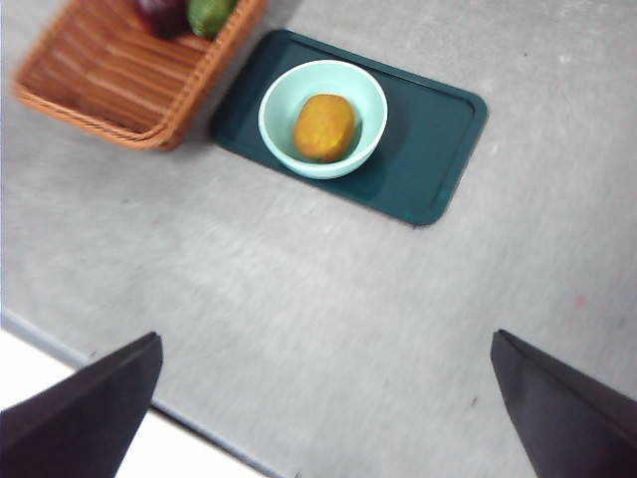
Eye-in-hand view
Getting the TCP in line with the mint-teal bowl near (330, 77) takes zero centimetres right and six centimetres up.
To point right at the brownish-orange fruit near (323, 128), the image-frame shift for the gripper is up.
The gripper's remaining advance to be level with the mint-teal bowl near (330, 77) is thirty-seven centimetres.
